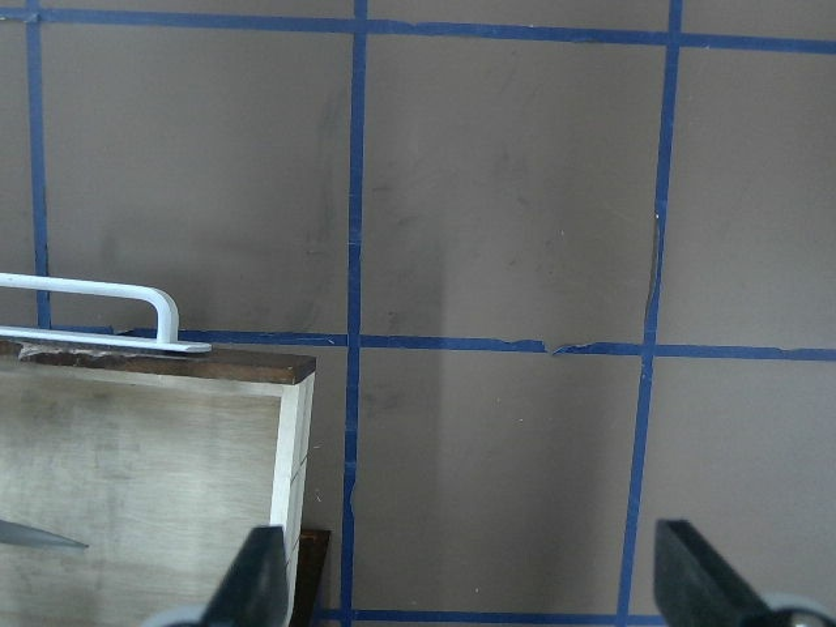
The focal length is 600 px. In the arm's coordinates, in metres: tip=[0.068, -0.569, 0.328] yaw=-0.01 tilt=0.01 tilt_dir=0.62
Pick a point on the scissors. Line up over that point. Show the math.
Scissors: at (16, 534)
Going straight down, the gripper lands at: (432, 351)
Error right in the picture ≈ -0.260 m
Error up in the picture ≈ -0.089 m
Picture right, in the arm's axes = (cos(yaw), sin(yaw)) = (cos(-0.01), sin(-0.01)) = (1.000, -0.010)
Picture up, in the arm's axes = (-sin(yaw), cos(yaw)) = (0.010, 1.000)
Move = error right × picture right + error up × picture up = -0.260 × (1.000, -0.010) + (-0.089) × (0.010, 1.000) = (-0.261, -0.086) m
New position = tip + move = (0.068, -0.569) + (-0.261, -0.086) = (-0.193, -0.655) m
Distance to move = √((-0.261)² + (-0.086)²) = 0.275 m
Lined up to begin with (within 0.02 m)? 0.275 ≥ 0.02, so no
